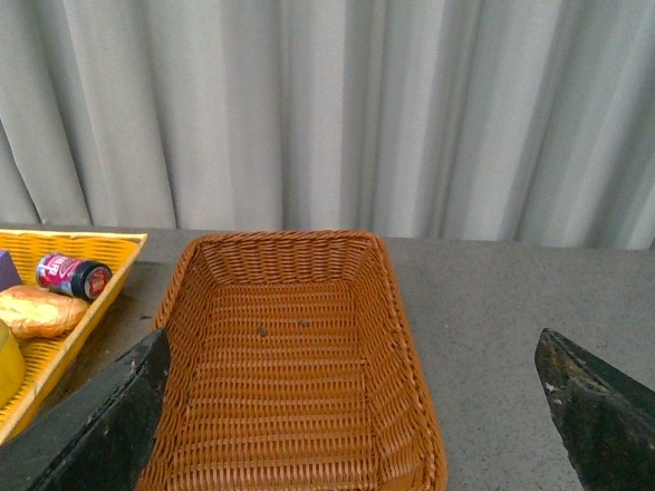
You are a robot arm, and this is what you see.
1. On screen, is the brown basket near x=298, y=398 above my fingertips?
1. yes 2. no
2
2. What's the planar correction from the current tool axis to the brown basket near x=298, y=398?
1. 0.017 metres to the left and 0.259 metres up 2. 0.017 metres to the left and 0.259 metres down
2
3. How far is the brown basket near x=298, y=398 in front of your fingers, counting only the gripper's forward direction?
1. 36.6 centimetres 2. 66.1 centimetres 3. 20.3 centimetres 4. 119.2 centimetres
3
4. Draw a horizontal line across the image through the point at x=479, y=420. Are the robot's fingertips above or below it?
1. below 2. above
2
